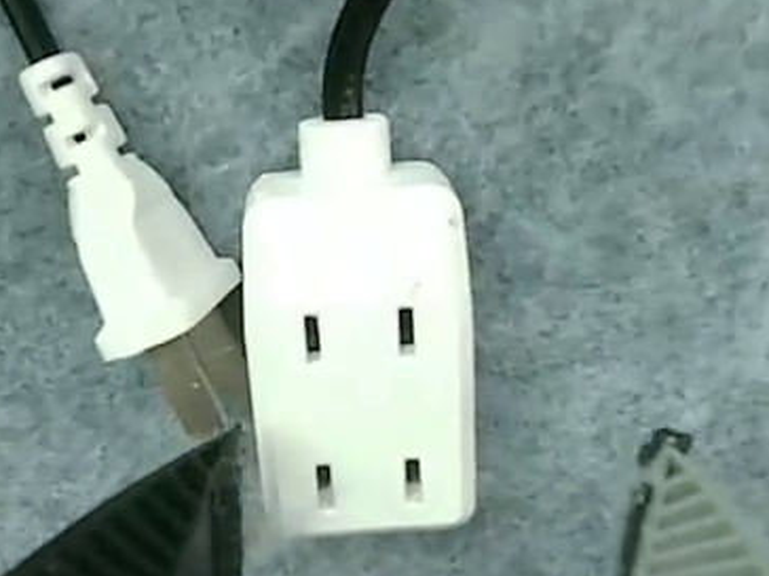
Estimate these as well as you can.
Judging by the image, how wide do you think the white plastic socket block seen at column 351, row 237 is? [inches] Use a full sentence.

The breadth of the white plastic socket block seen at column 351, row 237 is about 1.1 inches.

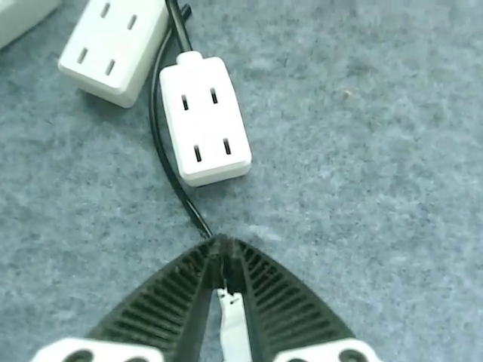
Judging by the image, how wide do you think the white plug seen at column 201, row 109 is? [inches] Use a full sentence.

The breadth of the white plug seen at column 201, row 109 is about 1.2 inches.

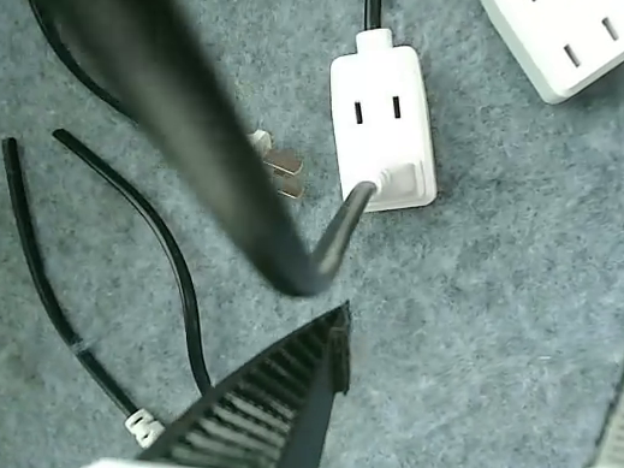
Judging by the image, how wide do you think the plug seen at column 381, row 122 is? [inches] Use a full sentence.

The breadth of the plug seen at column 381, row 122 is about 1.2 inches.

